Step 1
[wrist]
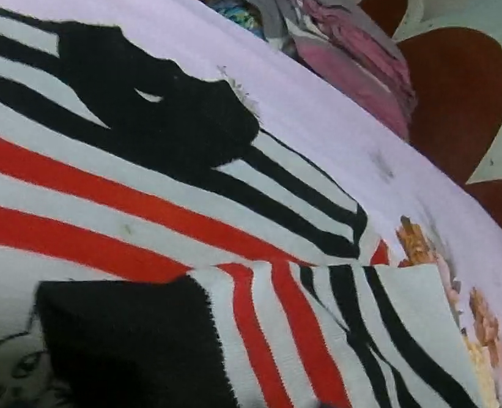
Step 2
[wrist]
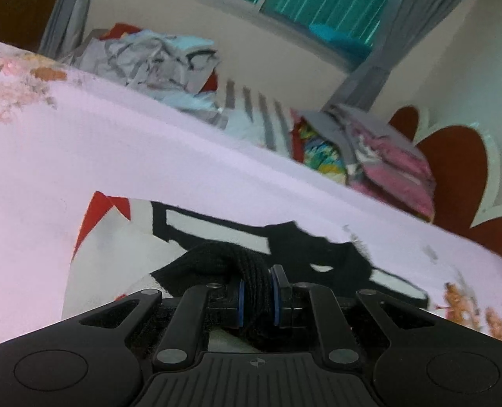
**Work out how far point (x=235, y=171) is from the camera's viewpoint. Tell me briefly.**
Point (x=235, y=171) sits about 15.0 inches away.

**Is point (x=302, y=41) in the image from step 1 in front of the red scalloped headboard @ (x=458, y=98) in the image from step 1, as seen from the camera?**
Yes.

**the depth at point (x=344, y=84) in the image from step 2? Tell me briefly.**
Looks like 67.7 inches.

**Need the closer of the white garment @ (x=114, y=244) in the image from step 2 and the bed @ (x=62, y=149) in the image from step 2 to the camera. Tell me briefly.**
The white garment is closer to the camera.

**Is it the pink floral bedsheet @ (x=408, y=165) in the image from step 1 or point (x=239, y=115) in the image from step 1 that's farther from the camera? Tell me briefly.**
Looks like the pink floral bedsheet @ (x=408, y=165) in the image from step 1.

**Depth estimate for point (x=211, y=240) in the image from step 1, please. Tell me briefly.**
9.7 inches or so.

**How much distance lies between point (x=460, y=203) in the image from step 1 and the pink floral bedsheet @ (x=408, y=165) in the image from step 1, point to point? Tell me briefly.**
Best guess: 6.5 inches.

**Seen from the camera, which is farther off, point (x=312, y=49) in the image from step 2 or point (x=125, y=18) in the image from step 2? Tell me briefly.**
Probably point (x=312, y=49) in the image from step 2.

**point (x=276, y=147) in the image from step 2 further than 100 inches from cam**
No.

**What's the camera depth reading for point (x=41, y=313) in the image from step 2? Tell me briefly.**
Maybe 5.8 inches.

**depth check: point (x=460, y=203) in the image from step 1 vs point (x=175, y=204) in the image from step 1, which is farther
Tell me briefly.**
Point (x=460, y=203) in the image from step 1 is farther.

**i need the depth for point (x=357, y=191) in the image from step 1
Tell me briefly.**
Maybe 17.2 inches.

